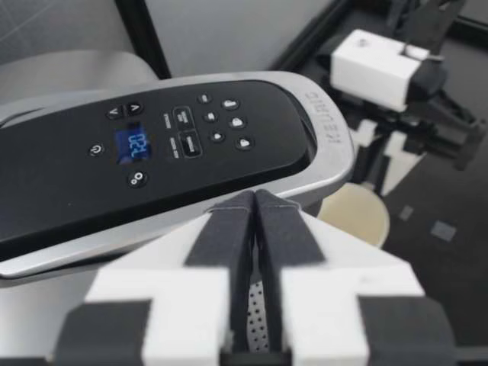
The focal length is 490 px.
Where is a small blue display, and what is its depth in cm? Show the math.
Position in the image: (133, 142)
Edges: (116, 144), (148, 141)
Size in pixels = sqrt((148 - 116)^2 + (144 - 141)^2) = 32 px
Physical size: about 1.7 cm
Depth = focal length * physical size / size in pixels = 490 * 1.7 / 32 = 26.0 cm
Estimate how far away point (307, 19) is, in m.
0.669
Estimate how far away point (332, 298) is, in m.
0.062
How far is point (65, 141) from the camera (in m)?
0.268
